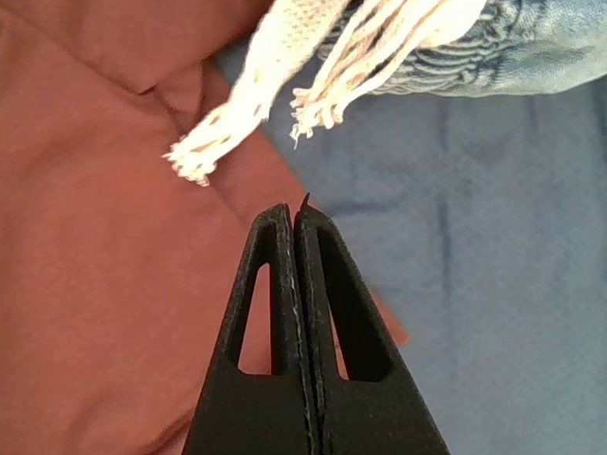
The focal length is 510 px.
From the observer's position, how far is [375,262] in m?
0.282

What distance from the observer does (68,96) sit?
0.183 metres

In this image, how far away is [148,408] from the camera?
21.2 centimetres

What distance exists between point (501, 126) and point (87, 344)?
0.837 feet

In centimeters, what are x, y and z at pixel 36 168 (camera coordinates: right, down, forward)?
(-10.1, -2.3, 18.4)

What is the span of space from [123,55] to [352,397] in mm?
170

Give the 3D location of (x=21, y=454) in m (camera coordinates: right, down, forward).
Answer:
(-0.113, 0.092, 0.190)

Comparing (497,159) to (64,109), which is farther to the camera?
(497,159)

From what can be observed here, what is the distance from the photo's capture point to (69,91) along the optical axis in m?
0.183

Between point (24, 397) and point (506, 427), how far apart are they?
28.2cm

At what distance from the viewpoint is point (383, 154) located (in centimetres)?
28.5

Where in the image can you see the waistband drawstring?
(271, 64)

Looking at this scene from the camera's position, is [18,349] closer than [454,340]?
Yes

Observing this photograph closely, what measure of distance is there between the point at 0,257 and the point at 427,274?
8.60 inches

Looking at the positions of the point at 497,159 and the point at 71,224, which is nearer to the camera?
the point at 71,224

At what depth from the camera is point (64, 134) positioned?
0.186 meters

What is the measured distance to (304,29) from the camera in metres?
0.178

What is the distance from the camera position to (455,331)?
1.007 ft
